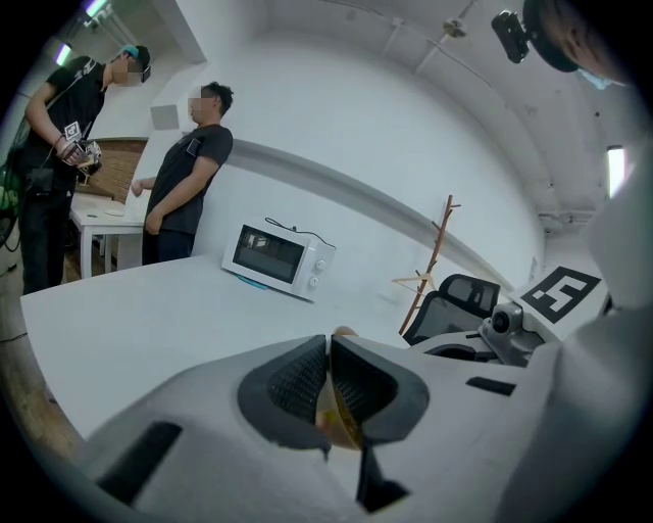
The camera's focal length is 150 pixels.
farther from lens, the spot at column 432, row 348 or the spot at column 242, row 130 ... The spot at column 242, row 130
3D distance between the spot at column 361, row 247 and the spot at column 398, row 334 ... 0.67 m
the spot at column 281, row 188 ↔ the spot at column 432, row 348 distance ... 1.16 m
